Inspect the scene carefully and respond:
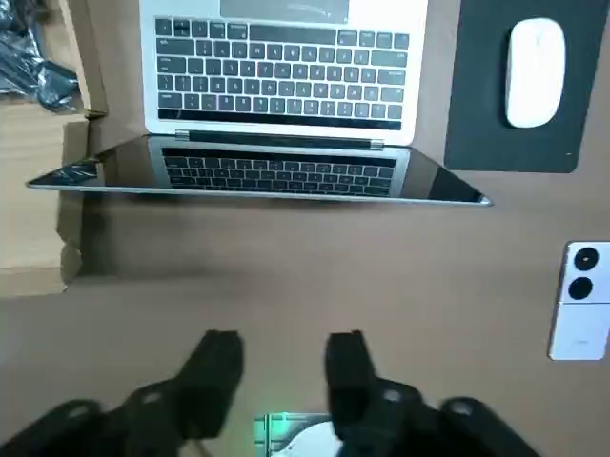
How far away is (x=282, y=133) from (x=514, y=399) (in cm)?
48.2

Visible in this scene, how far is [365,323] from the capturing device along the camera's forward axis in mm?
482

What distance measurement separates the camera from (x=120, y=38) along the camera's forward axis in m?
0.40

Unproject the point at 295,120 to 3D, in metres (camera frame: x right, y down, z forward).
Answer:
(-0.014, -0.126, 0.415)

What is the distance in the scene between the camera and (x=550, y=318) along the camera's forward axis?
48.7 centimetres

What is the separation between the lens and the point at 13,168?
378mm

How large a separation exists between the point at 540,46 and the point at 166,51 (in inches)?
15.79

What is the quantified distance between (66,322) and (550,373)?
2.145 feet

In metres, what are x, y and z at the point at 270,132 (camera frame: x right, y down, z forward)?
(-0.043, -0.113, 0.418)

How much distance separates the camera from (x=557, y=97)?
39.9cm

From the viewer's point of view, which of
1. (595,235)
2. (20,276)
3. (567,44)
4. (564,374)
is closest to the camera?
(20,276)

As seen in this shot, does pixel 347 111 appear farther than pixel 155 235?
No

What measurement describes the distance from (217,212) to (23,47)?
0.834ft

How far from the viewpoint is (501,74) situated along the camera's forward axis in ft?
1.36

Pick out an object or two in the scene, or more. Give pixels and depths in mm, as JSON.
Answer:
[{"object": "keyboard", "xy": [282, 74], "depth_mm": 404}]

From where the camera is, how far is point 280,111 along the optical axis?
0.41 meters

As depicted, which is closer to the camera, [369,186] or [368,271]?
[369,186]

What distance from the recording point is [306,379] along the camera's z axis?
499 mm
